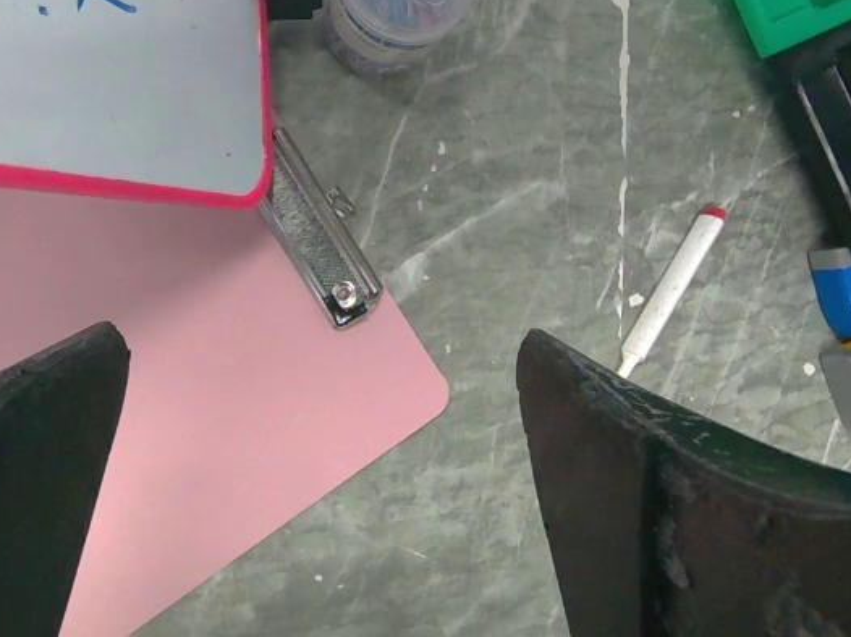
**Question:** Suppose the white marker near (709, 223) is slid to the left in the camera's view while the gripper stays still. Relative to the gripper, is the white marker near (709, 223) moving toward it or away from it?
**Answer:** toward it

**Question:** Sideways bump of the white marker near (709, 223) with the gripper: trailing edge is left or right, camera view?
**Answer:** left

